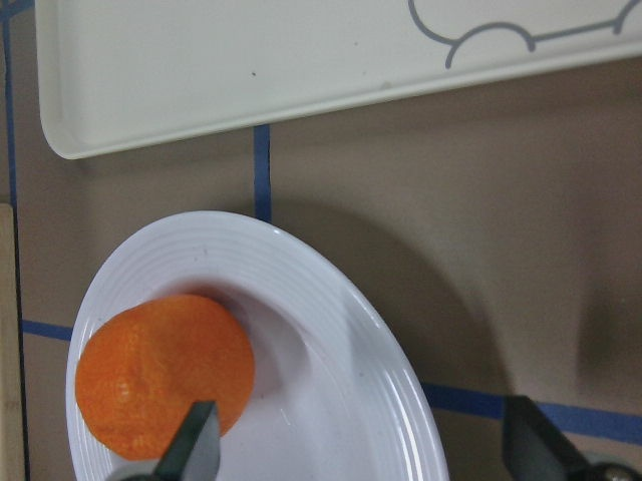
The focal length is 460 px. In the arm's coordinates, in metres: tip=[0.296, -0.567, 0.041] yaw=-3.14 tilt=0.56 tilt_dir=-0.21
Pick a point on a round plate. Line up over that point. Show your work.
Round plate: pixel (337, 410)
Where the gripper would land: (370, 403)
Error right in the image ~ -0.027 m
Error up in the image ~ -0.014 m
Image right, in the arm's axes = (cos(yaw), sin(yaw)) = (cos(-3.14), sin(-3.14)) = (-1.000, -0.002)
Image up, in the arm's axes = (-sin(yaw), cos(yaw)) = (0.002, -1.000)
Move = error right * image right + error up * image up = -0.027 * (-1.000, -0.002) + (-0.014) * (0.002, -1.000) = (0.027, 0.014) m
Target = tip + move = (0.296, -0.567) + (0.027, 0.014) = (0.323, -0.553) m
Length of the move = sqrt(0.027**2 + 0.014**2) = 0.030 m
Lined up to begin with (within 0.02 m)? 0.030 >= 0.02, so no
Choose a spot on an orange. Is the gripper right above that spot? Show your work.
Orange: pixel (175, 351)
Where the gripper would land: (370, 403)
Error right in the image ~ -0.073 m
Error up in the image ~ 0.016 m
Image right, in the arm's axes = (cos(yaw), sin(yaw)) = (cos(-3.14), sin(-3.14)) = (-1.000, -0.002)
Image up, in the arm's axes = (-sin(yaw), cos(yaw)) = (0.002, -1.000)
Move = error right * image right + error up * image up = -0.073 * (-1.000, -0.002) + 0.016 * (0.002, -1.000) = (0.073, -0.016) m
Target = tip + move = (0.296, -0.567) + (0.073, -0.016) = (0.369, -0.583) m
Length of the move = sqrt(0.073**2 + (-0.016)**2) = 0.075 m
Lined up (within 0.02 m)? 0.075 >= 0.02, so no
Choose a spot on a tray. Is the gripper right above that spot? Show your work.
Tray: pixel (141, 72)
Where the gripper would land: (370, 403)
Error right in the image ~ -0.150 m
Error up in the image ~ 0.157 m
Image right, in the arm's axes = (cos(yaw), sin(yaw)) = (cos(-3.14), sin(-3.14)) = (-1.000, -0.002)
Image up, in the arm's axes = (-sin(yaw), cos(yaw)) = (0.002, -1.000)
Move = error right * image right + error up * image up = -0.150 * (-1.000, -0.002) + 0.157 * (0.002, -1.000) = (0.150, -0.157) m
Target = tip + move = (0.296, -0.567) + (0.150, -0.157) = (0.446, -0.724) m
Length of the move = sqrt(0.150**2 + (-0.157)**2) = 0.217 m
Lined up (within 0.02 m)? 0.217 >= 0.02, so no
